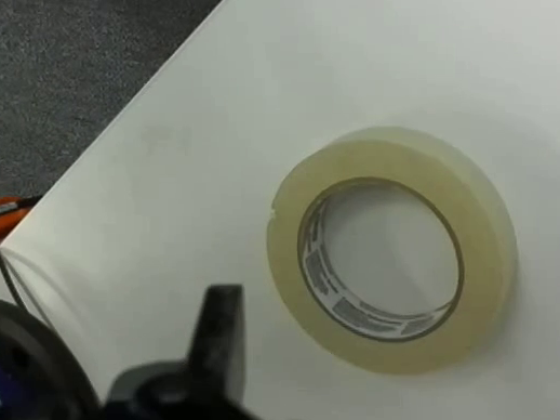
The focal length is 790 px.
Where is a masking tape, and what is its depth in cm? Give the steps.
Pixel: (378, 160)
Edges: (345, 138), (439, 368)
Size in pixels = √((439 − 345)² + (368 − 138)²) = 248 px
True size ≈ 11.9 cm
Depth = focal length × true size ÷ size in pixels = 790 × 11.9 ÷ 248 = 37.9 cm
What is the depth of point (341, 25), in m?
0.356
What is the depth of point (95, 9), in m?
1.335
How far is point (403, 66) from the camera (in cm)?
34.9
